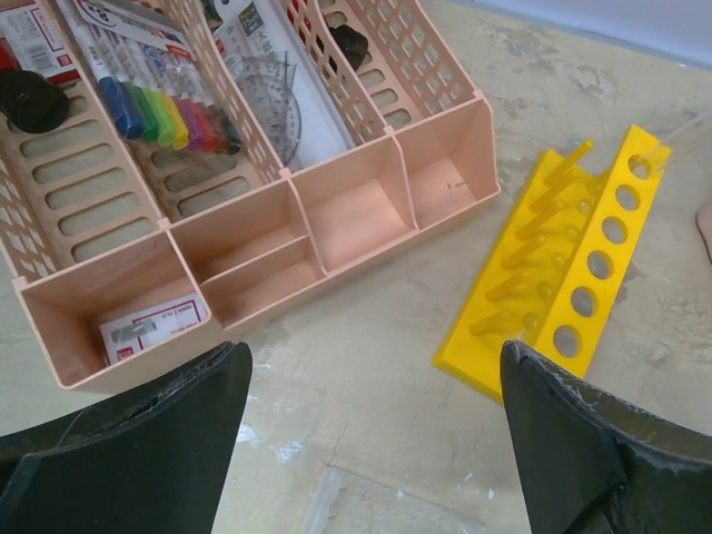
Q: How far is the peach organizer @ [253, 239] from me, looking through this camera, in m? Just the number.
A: 0.377
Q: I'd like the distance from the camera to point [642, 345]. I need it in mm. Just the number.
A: 405
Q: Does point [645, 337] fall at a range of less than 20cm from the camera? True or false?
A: False
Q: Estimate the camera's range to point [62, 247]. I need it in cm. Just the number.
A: 36.7
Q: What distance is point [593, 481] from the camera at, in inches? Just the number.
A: 3.0
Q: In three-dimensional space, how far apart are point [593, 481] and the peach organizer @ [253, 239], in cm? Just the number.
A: 32.8
